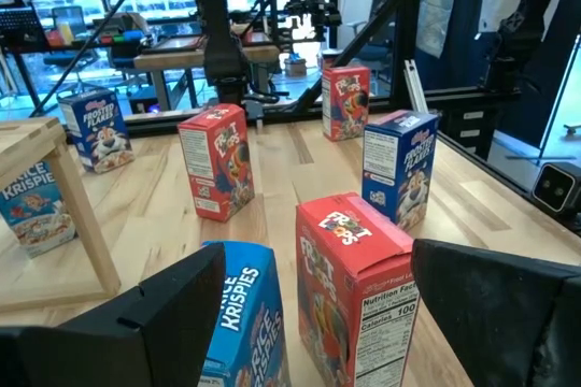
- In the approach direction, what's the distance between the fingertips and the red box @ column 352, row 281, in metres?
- 0.047 m ahead.
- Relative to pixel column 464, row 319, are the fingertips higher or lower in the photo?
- The fingertips are higher in the photo.
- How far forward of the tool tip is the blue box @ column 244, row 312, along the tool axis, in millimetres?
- Close to 26 mm.
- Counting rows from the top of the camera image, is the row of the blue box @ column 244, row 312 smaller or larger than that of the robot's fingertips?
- The row number is larger for the blue box @ column 244, row 312.
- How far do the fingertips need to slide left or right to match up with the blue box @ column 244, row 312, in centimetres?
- From here, 2.7 cm to the left.
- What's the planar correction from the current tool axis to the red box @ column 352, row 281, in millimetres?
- Go 22 mm to the right and 40 mm down.
